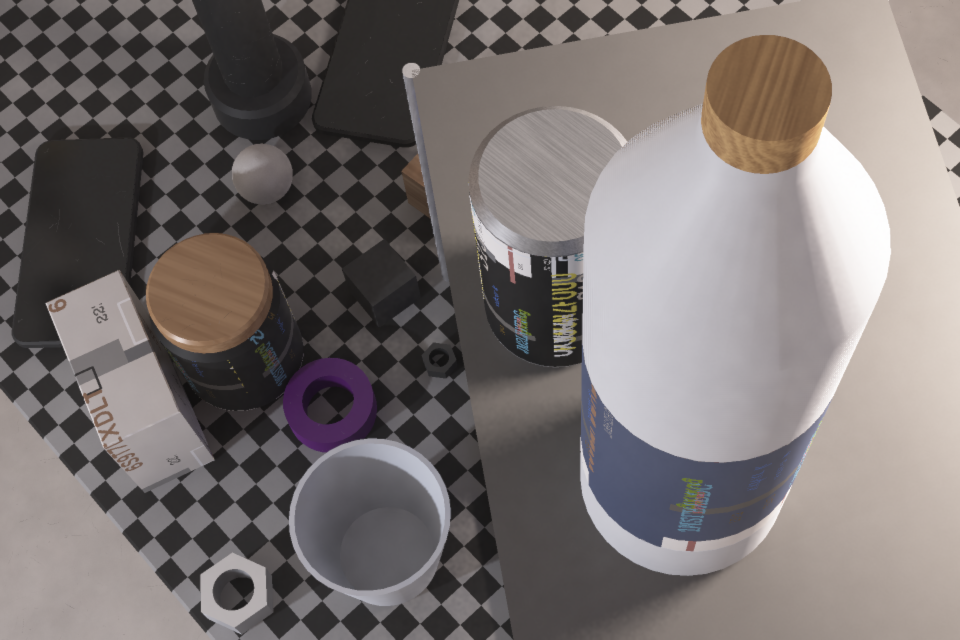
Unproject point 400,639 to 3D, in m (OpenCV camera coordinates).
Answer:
(-0.047, 0.187, 0.854)

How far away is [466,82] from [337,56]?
1.010 ft

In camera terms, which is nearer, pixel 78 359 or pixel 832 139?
pixel 832 139

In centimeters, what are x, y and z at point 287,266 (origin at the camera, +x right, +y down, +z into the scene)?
(-12.6, -3.5, 95.6)

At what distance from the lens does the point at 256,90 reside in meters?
0.962

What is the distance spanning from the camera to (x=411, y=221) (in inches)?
37.96

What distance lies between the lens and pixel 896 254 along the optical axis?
67.2cm

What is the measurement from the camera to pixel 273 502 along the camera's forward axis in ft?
2.928

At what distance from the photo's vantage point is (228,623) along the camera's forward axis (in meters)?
0.843

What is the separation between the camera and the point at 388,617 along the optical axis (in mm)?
860

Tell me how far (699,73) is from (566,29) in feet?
1.032

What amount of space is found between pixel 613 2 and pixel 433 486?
39.6 centimetres

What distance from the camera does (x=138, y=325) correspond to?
848mm

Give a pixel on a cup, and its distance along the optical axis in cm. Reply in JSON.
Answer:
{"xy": [371, 521], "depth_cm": 88.0}

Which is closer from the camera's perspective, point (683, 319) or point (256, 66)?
point (683, 319)

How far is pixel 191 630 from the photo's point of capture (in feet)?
5.117

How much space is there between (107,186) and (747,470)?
2.010 ft

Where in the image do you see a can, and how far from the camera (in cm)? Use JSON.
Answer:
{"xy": [537, 226], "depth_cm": 55.2}
